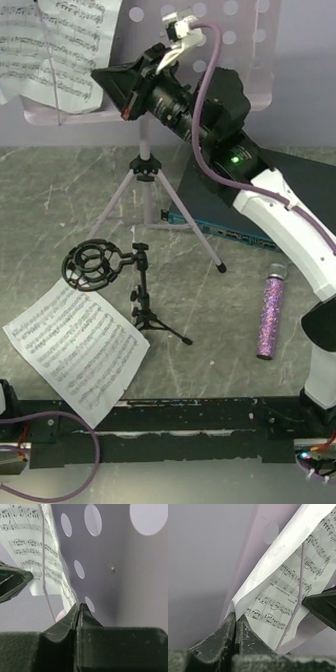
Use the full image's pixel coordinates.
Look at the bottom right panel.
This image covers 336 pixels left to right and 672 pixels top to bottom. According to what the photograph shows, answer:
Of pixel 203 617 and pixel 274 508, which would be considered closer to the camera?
pixel 274 508

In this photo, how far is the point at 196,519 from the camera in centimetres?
52.9

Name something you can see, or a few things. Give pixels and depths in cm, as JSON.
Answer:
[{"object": "music stand", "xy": [267, 519], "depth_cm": 16.2}, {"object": "sheet-music page", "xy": [294, 569], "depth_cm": 23.7}]

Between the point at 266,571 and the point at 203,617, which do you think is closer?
the point at 266,571

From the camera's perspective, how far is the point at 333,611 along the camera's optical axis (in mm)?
278

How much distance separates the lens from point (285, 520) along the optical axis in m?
0.178

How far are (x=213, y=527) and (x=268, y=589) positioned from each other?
42.6cm

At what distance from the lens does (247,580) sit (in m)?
0.160

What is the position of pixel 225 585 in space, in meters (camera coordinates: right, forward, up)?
(-0.099, 0.734, 0.010)

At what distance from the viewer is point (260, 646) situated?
82 mm

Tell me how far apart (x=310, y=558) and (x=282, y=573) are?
54mm

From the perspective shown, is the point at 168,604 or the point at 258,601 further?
the point at 168,604

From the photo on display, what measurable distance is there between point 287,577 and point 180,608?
1.618ft

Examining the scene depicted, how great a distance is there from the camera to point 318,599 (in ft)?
0.886

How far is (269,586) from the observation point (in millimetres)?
214

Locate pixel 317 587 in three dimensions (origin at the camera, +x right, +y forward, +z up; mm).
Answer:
(92, 281, 1)

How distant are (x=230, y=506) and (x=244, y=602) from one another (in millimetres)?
497

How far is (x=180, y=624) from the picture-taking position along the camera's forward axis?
2.199 feet
